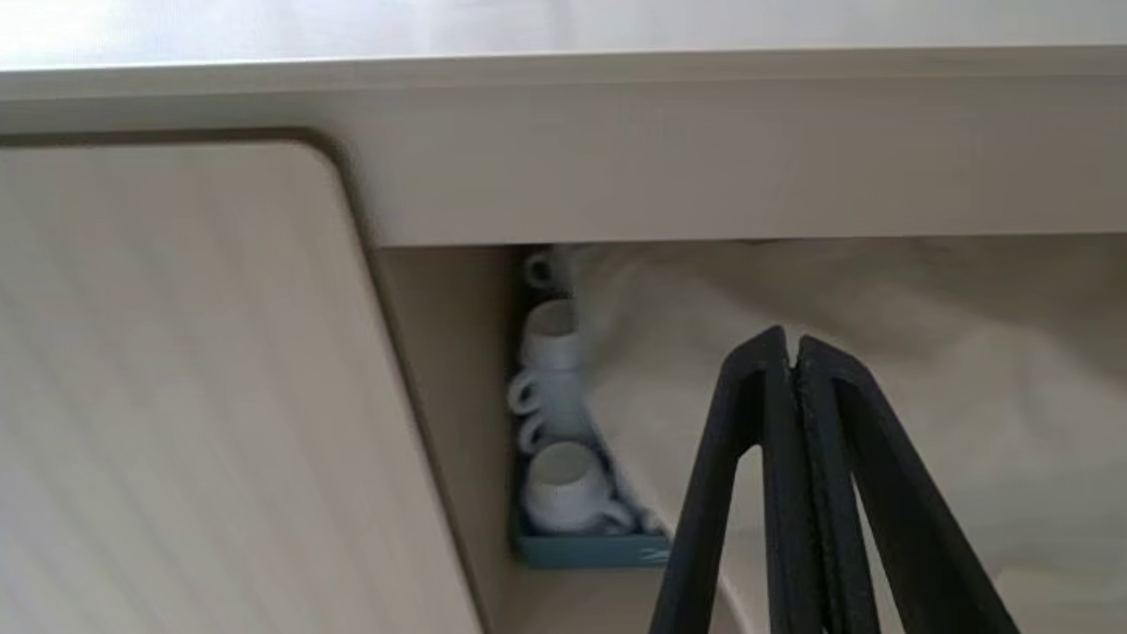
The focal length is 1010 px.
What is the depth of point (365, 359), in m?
0.579
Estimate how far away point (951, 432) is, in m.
0.772
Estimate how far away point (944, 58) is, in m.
0.464
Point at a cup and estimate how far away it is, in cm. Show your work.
Pixel: (568, 489)
Edges: (579, 444), (579, 533)
Size in pixels = 533 - 444 = 89 px
Physical size ≈ 7.4 cm
Distance = focal length · physical size / size in pixels = 1010 · 7.4 / 89 = 84.0 cm
